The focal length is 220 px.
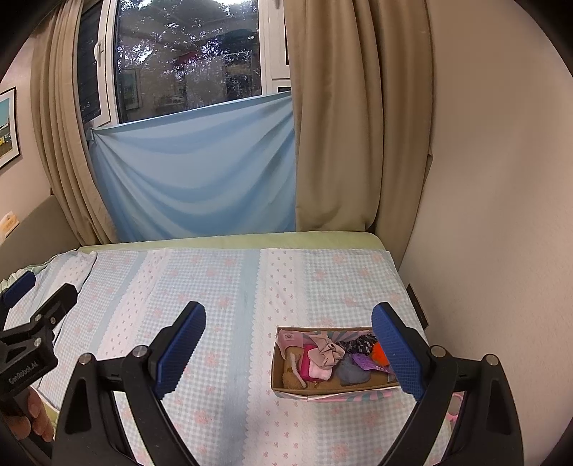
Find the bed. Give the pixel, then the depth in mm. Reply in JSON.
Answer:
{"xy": [222, 287], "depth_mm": 729}

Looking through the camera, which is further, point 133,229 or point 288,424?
point 133,229

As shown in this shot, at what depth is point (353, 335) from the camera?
19.61 inches

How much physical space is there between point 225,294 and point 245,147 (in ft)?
2.078

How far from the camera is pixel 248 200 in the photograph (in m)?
1.065

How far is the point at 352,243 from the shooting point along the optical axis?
2.922ft

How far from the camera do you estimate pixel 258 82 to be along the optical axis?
2.516 ft

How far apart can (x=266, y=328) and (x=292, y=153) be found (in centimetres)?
73.8

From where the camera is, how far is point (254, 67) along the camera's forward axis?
0.724 metres

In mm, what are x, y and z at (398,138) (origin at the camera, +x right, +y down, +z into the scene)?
(400, -380, 650)

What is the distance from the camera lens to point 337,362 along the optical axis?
0.477 metres

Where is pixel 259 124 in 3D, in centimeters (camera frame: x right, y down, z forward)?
(-11.5, -52.0, 84.9)

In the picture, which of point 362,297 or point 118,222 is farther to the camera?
point 118,222

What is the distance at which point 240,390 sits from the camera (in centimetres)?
45.6

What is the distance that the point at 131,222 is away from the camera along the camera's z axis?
1094mm

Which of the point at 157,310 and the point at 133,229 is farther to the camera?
the point at 133,229

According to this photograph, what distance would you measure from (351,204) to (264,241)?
0.391 meters

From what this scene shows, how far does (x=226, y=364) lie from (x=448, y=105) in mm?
1051
